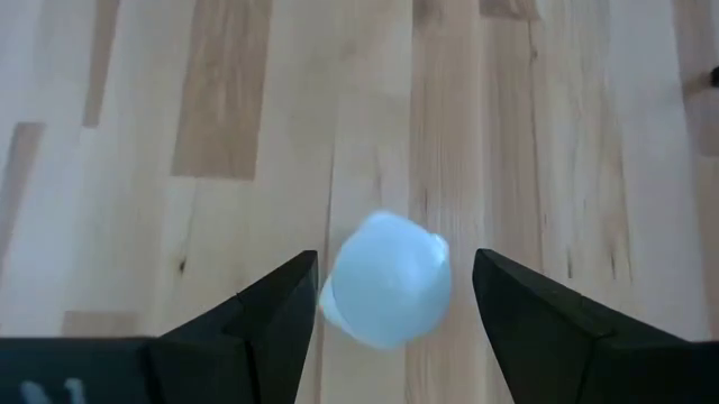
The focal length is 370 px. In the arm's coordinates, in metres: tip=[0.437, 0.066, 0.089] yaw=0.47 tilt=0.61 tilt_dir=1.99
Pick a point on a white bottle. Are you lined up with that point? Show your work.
White bottle: pixel (385, 295)
Spot straight below the gripper: (395, 269)
Offset right in the image ≈ -0.003 m
Offset up in the image ≈ -0.008 m
Image right, in the arm's axes = (cos(yaw), sin(yaw)) = (cos(0.47), sin(0.47)) = (0.892, 0.453)
Image up, in the arm's axes = (-sin(yaw), cos(yaw)) = (-0.453, 0.892)
Move = offset right × image right + offset up × image up = -0.003 × (0.892, 0.453) + (-0.008) × (-0.453, 0.892) = (0.001, -0.008) m
Target = tip + move = (0.437, 0.066) + (0.001, -0.008) = (0.438, 0.058) m
Length of the move = √(0.001² + (-0.008)²) = 0.008 m
Lined up (within 0.02 m)? 0.008 < 0.02, so yes
